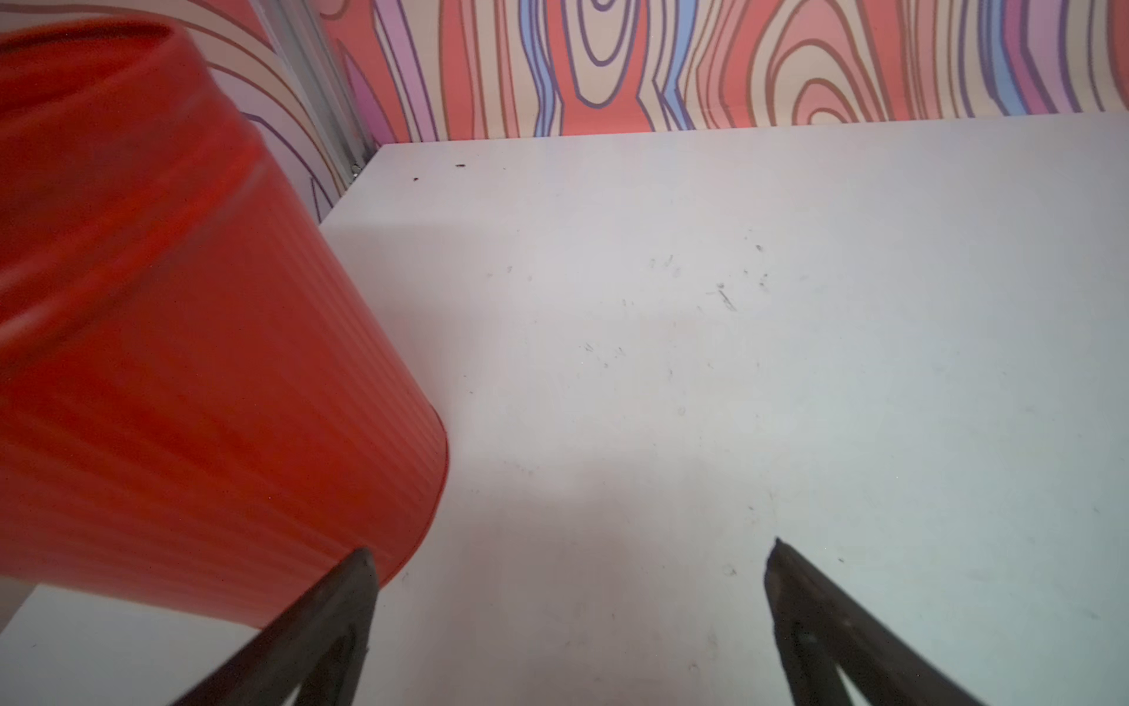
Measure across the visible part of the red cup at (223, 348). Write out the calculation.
Physical span: about 13.1 cm
Edge pixels: (223, 95), (223, 618)
Span in the image = 618 - 95 = 523 px
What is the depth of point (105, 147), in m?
0.06
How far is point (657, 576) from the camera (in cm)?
15.0
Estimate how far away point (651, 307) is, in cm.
23.5
